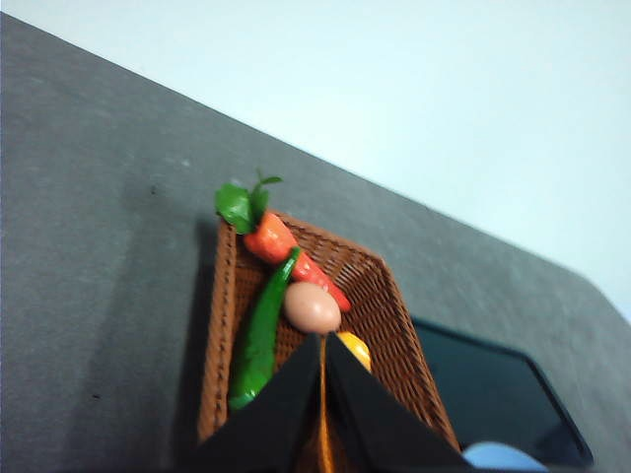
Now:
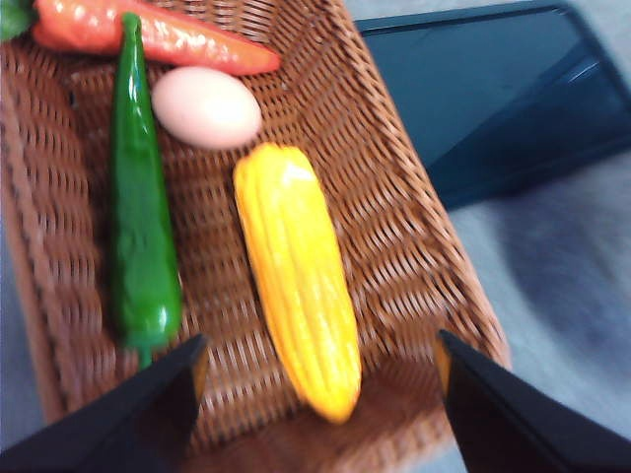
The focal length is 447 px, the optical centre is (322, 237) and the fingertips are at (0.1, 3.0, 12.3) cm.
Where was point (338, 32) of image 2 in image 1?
[393, 300]
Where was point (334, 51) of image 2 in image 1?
[388, 309]
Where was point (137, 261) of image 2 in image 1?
[258, 359]
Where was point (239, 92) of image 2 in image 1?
[333, 304]
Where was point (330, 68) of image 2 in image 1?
[383, 318]
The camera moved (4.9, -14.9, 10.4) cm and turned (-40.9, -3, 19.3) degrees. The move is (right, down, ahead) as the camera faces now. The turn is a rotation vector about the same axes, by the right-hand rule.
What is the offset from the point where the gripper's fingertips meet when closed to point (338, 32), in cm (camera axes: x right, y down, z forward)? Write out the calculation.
Same point in image 1: (393, 300)
Lens distortion: small
Corrected for the turn = (393, 300) rotated by (40.9, 3, -19.3) degrees = (392, -88)
Shift in y = -88 - 32 = -120 px
Pixels from centre = -88 - 237 = -325 px
Depth = (focal length × move down - pixels from centre × move ahead) / shift = (447 × (-14.9) - (-325) × 10.4) / (-120) = (-6660.3 - (-3380)) / (-120) = -3280.3 / (-120) = 27.3 cm
Right of the camera = (x - centre x) × depth / focal length = (338 - 322) × 27.3 / 447 = 1.0 cm
Down from the camera = (y - centre y) × depth / focal length = (32 - 237) × 27.3 / 447 = -12.5 cm
Offset = (right, down, depth) - fingertips = (1.0, -12.5, 27.3) - (0.1, 3.0, 12.3) = (0.9, -15.5, 15.0) cm
Would closing now pinch that exact spot? no
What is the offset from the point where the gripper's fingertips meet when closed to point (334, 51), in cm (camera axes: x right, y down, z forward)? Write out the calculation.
Same point in image 1: (388, 309)
Lens distortion: small
Corrected for the turn = (388, 309) rotated by (40.9, 3, -19.3) degrees = (388, -73)
Shift in y = -73 - 51 = -124 px
Pixels from centre = -73 - 237 = -310 px
Depth = (focal length × move down - pixels from centre × move ahead) / shift = (447 × (-14.9) - (-310) × 10.4) / (-124) = (-6660.3 - (-3224)) / (-124) = -3436.3 / (-124) = 27.7 cm
Right of the camera = (x - centre x) × depth / focal length = (334 - 322) × 27.7 / 447 = 0.7 cm
Down from the camera = (y - centre y) × depth / focal length = (51 - 237) × 27.7 / 447 = -11.5 cm
Offset = (right, down, depth) - fingertips = (0.7, -11.5, 27.7) - (0.1, 3.0, 12.3) = (0.6, -14.5, 15.4) cm
Would closing now pinch that exact spot? no
